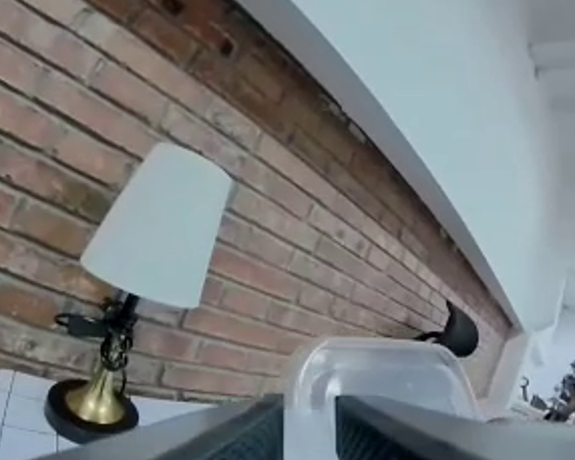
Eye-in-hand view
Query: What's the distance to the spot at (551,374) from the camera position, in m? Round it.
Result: Looks like 3.65 meters.
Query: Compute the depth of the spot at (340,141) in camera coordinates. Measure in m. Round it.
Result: Around 0.71 meters.
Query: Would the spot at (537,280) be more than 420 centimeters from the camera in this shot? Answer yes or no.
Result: No.
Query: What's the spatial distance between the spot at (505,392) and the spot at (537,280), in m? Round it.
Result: Close to 1.00 meters.
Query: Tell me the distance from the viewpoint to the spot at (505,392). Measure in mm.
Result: Somewhere near 2018 millimeters.
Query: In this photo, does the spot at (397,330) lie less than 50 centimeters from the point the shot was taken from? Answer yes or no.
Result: No.
